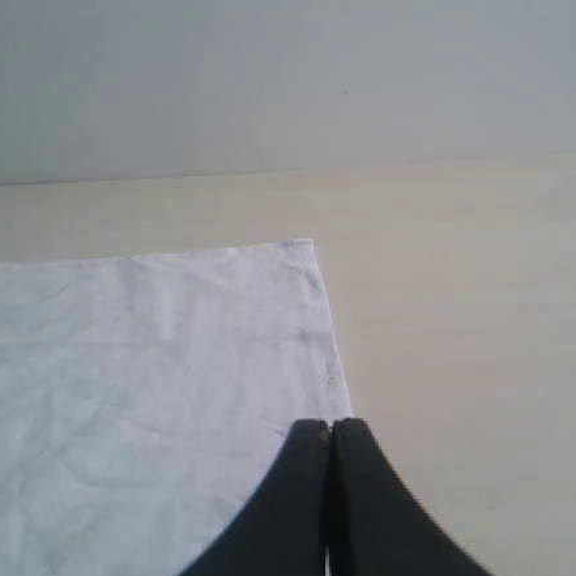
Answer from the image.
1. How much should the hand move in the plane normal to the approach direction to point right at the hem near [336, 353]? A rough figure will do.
Right by 0.01 metres, down by 0.11 metres.
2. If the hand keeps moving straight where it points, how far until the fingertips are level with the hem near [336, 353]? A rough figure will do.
0.28 metres.
